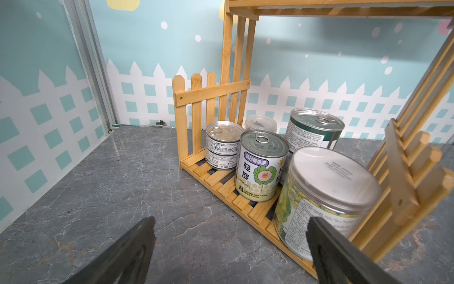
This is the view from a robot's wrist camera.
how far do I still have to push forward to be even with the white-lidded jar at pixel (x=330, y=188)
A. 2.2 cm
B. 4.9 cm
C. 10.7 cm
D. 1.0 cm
B
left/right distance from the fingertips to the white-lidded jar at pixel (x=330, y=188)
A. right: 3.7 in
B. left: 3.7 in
A
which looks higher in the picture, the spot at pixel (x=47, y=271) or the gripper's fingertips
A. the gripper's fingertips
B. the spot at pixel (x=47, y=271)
A
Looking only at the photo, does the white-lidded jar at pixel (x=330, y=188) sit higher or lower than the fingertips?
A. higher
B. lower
A
